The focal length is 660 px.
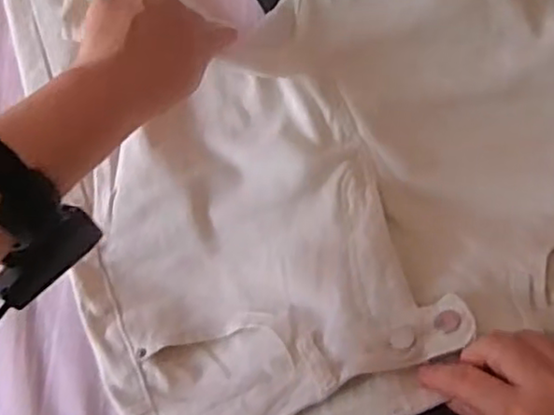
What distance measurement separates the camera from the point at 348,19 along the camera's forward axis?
0.533 metres

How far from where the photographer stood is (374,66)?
0.530m

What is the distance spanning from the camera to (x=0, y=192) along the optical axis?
0.362 metres

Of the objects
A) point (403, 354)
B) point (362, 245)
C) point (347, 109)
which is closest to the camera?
point (403, 354)

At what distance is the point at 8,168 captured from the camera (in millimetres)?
366

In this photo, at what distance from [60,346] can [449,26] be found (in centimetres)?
41.3

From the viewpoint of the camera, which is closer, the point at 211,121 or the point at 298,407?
the point at 298,407

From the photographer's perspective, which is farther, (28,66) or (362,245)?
(28,66)

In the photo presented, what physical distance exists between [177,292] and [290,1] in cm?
25.7

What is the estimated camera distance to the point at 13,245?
1.240ft

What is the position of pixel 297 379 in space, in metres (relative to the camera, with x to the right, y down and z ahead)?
(0.015, 0.112, 0.444)

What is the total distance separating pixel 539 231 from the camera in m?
0.464

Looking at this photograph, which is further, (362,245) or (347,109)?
(347,109)

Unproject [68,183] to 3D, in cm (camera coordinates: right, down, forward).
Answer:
(-12.4, -1.5, 40.2)

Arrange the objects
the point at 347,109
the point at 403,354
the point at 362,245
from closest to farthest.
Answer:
the point at 403,354 → the point at 362,245 → the point at 347,109

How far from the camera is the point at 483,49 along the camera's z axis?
1.741 feet

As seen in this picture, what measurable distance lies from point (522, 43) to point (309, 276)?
26.4 cm

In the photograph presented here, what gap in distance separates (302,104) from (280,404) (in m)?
0.241

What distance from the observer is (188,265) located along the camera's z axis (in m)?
0.539

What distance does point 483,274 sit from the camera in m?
0.450

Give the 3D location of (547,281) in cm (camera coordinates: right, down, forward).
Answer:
(18.5, 5.0, 44.3)

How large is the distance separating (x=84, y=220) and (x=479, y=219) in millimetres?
276

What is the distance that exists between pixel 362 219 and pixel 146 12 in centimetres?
21.7
